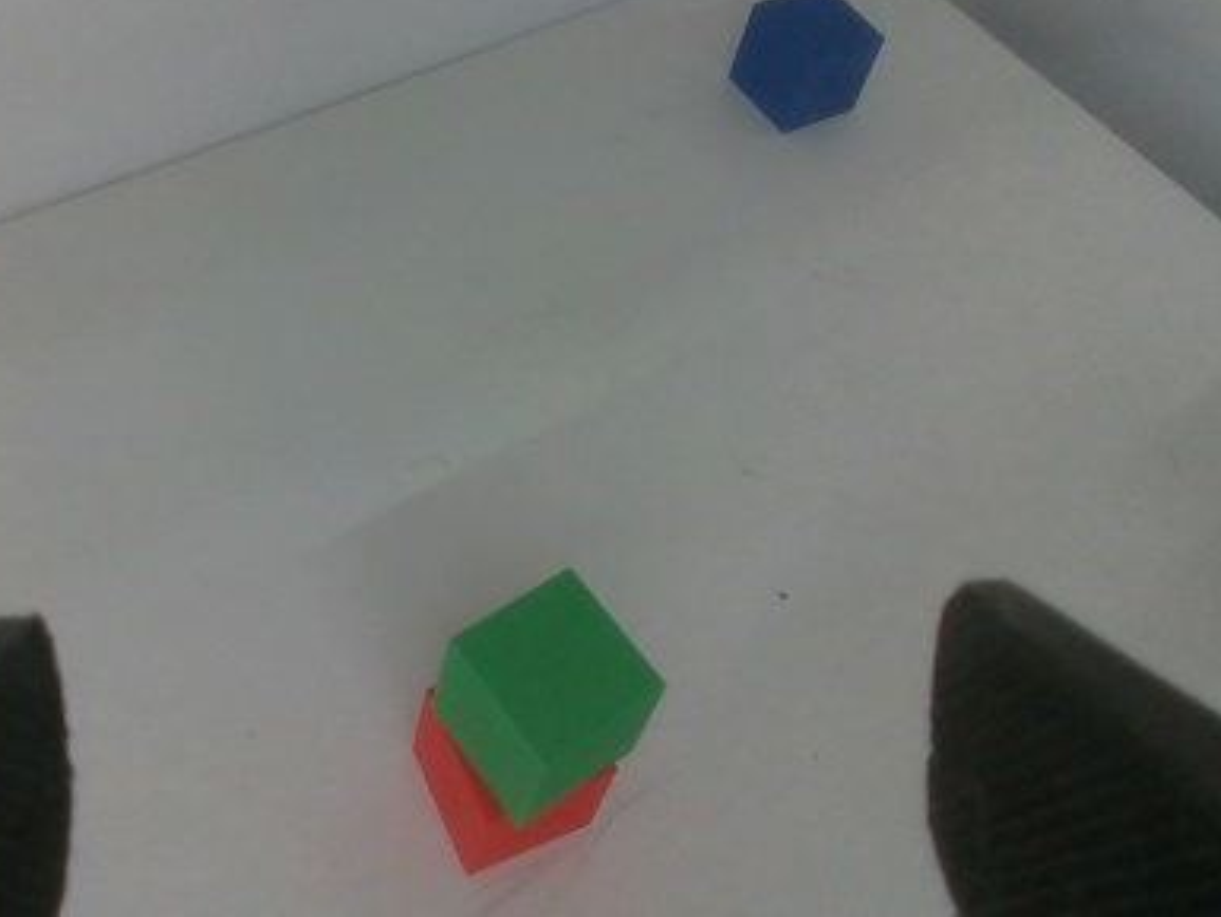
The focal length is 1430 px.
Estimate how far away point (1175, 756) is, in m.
0.087
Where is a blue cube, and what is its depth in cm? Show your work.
Pixel: (813, 42)
Edges: (754, 11), (854, 104)
Apparent size = sqrt((854 - 754)^2 + (104 - 11)^2) = 137 px
Physical size: about 7.5 cm
Depth = focal length * physical size / apparent size = 1430 * 7.5 / 137 = 78.3 cm
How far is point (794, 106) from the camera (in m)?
0.783
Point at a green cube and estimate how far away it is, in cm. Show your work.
Pixel: (550, 683)
Edges: (492, 615), (599, 769)
Apparent size = sqrt((599 - 492)^2 + (769 - 615)^2) = 188 px
Physical size: about 5.7 cm
Depth = focal length * physical size / apparent size = 1430 * 5.7 / 188 = 43.4 cm
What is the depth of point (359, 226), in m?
0.716
